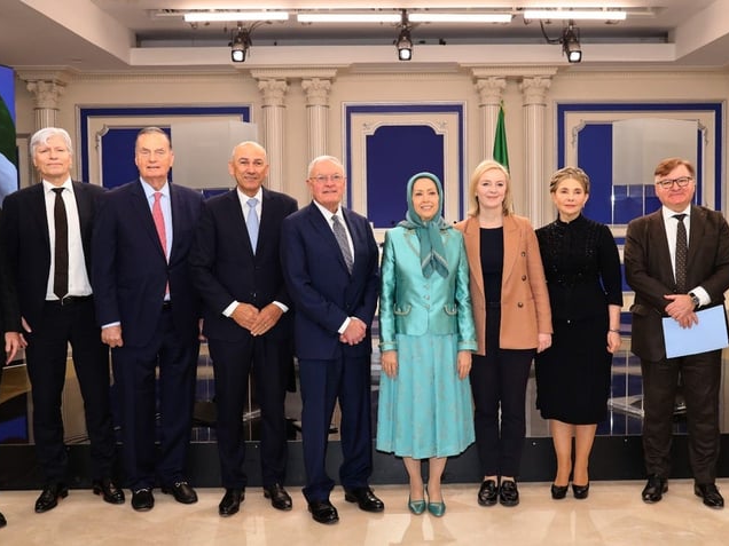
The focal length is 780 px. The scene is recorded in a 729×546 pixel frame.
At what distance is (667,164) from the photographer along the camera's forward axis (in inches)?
139

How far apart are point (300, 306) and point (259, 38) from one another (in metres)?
5.74

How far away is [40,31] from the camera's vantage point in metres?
6.57

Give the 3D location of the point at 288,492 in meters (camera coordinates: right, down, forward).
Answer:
(-0.38, 1.09, 3.85)

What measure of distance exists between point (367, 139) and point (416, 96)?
2.33ft

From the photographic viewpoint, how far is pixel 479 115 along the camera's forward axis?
8490 mm

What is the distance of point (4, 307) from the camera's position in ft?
11.0

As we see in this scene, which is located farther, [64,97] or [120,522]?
[64,97]

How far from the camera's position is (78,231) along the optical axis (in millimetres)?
3555

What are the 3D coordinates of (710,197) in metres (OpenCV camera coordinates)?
(3.83, -0.84, 8.62)

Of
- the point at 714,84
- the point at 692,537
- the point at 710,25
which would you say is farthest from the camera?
the point at 714,84

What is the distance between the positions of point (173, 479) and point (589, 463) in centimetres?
206

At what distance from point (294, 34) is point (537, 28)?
2564 mm

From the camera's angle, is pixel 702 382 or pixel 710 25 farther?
pixel 710 25

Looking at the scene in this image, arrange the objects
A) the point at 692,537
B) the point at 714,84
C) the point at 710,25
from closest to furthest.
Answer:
the point at 692,537, the point at 710,25, the point at 714,84

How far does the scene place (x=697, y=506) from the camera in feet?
11.8

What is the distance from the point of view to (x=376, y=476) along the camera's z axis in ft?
12.9

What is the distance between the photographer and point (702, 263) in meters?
3.51

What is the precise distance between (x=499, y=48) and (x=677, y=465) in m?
5.39

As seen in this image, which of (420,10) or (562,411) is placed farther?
(420,10)

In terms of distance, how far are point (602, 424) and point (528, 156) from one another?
457 cm

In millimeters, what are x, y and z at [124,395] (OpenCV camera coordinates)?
(-1090, 557, 3539)

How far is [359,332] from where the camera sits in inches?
131
